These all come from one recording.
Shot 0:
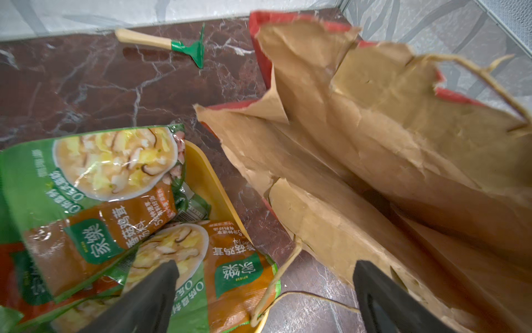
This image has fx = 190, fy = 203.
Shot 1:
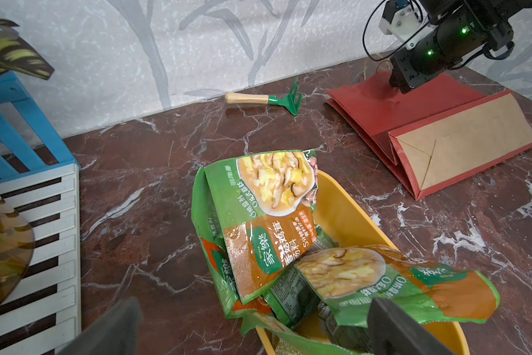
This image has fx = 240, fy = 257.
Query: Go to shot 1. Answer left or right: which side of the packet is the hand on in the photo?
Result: Left
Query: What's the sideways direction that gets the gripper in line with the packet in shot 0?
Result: Left
